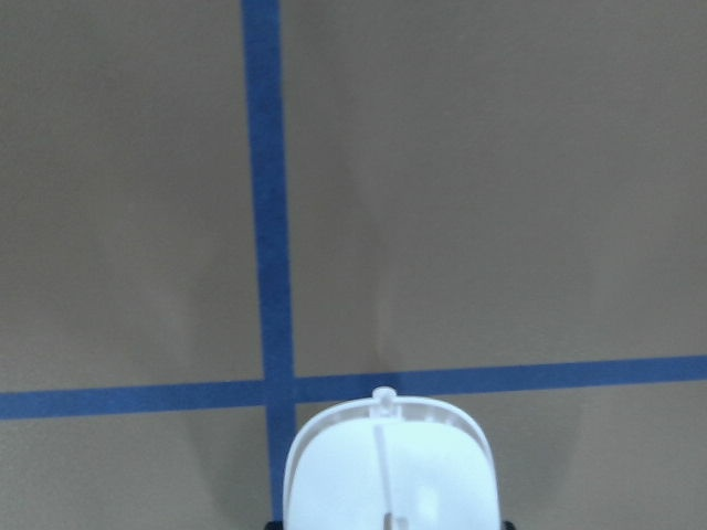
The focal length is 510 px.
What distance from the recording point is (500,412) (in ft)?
0.611

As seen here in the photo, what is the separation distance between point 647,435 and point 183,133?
0.648 ft

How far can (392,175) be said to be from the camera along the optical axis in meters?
0.159

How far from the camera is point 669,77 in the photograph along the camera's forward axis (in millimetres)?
160

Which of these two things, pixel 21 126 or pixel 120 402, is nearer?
pixel 21 126

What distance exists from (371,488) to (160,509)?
0.091m

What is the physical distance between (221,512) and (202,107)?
13.9 centimetres

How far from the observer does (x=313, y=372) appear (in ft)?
0.572

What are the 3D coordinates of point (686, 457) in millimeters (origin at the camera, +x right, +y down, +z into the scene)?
(130, 74, 198)

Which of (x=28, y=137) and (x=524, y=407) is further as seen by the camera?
(x=524, y=407)

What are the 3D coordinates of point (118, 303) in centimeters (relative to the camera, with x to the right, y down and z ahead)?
(-7.5, 1.2, 16.5)

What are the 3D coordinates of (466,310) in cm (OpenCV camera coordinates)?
(3.8, 1.5, 17.4)

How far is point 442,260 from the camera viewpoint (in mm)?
168

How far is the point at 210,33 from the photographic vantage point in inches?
5.69

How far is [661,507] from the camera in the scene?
204 millimetres

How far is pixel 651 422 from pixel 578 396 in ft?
0.109

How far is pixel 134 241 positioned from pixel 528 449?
0.515 ft

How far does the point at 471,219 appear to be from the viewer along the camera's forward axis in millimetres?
165

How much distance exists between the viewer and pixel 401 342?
17.5cm

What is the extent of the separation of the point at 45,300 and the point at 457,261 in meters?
0.133

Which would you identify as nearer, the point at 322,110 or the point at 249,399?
the point at 322,110
